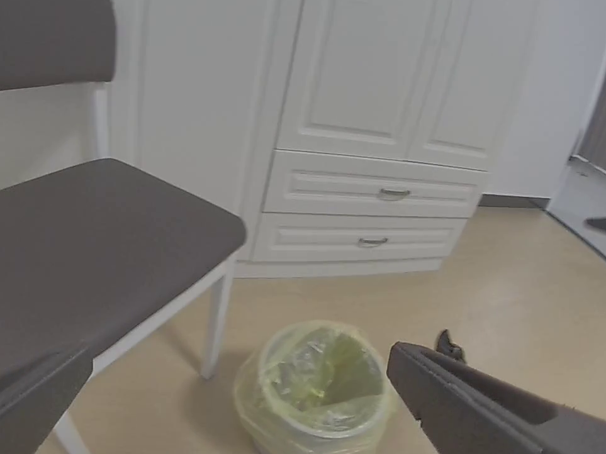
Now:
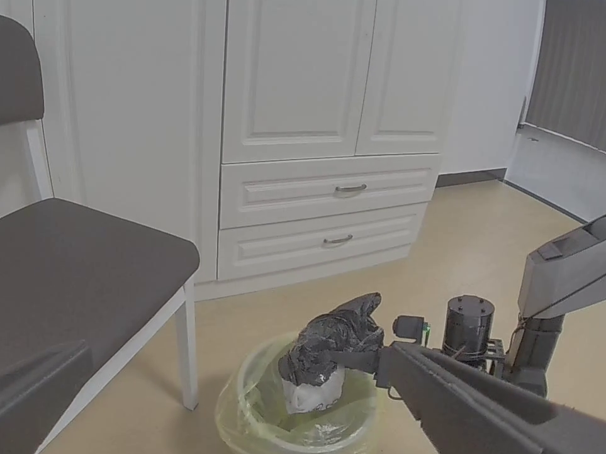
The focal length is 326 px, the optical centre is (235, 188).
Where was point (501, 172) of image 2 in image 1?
[545, 202]
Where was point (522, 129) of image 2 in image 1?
[573, 161]
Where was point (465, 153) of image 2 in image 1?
[513, 177]
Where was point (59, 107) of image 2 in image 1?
[129, 72]
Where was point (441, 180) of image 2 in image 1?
[484, 199]
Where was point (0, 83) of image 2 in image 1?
[77, 43]
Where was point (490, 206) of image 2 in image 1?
[528, 235]
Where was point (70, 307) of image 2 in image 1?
[123, 262]
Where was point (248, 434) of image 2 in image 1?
[263, 408]
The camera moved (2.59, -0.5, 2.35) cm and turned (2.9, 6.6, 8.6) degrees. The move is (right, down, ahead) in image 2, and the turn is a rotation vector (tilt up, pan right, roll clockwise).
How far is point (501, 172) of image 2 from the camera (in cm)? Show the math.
Same point in image 1: (545, 202)
Lens distortion: too large to triangulate
Depth ≈ 215.0 cm
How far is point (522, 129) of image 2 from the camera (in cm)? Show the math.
Same point in image 1: (573, 161)
Lens distortion: too large to triangulate
Depth ≈ 217.4 cm
